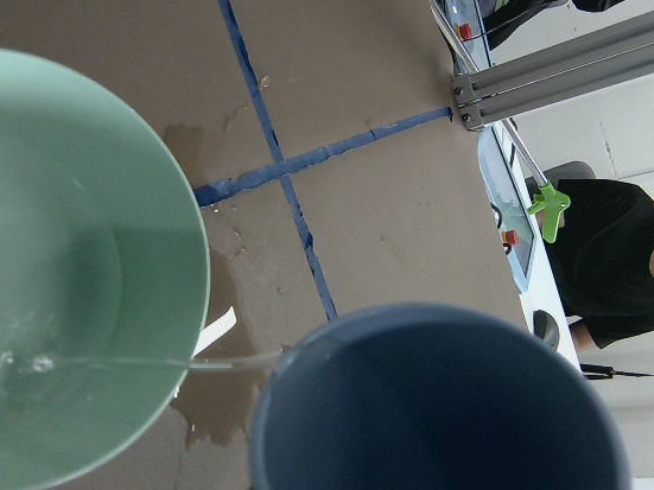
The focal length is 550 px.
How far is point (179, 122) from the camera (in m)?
0.27
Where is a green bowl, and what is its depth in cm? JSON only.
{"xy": [100, 261], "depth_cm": 20.1}
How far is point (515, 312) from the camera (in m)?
0.68
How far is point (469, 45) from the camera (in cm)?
103.7
